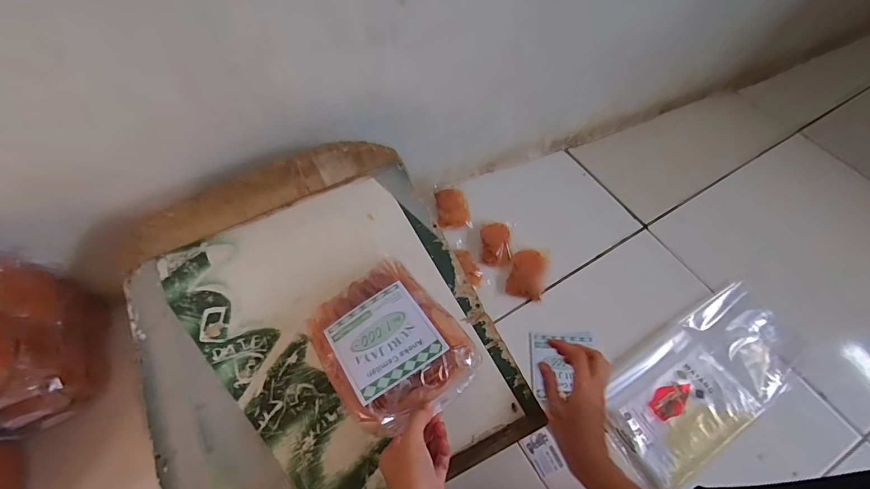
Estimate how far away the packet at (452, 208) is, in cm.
77.3
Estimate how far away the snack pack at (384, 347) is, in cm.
43.0
